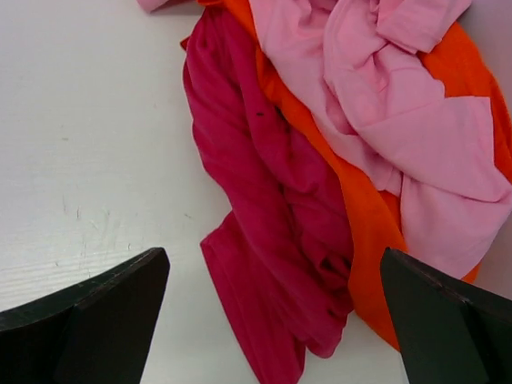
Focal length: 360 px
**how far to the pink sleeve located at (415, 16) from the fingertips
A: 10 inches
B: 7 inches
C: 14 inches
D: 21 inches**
A: 10 inches

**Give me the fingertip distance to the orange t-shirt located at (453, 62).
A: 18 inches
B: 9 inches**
B: 9 inches

